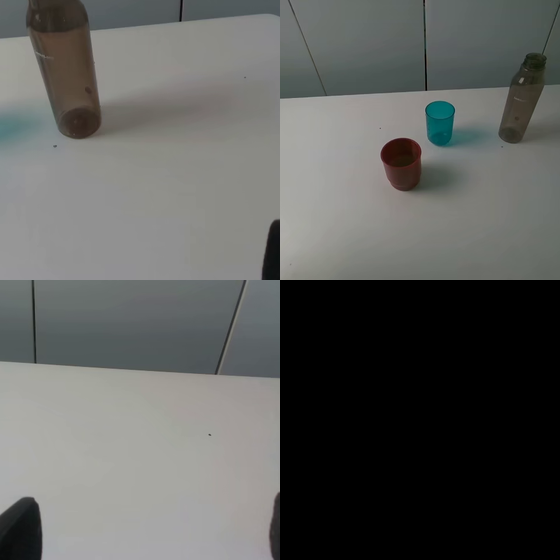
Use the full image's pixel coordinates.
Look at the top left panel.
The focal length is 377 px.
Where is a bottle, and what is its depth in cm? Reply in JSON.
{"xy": [64, 66], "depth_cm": 40.0}
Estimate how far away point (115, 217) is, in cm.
40.9
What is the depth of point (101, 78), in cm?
56.2
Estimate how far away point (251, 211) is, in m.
0.41
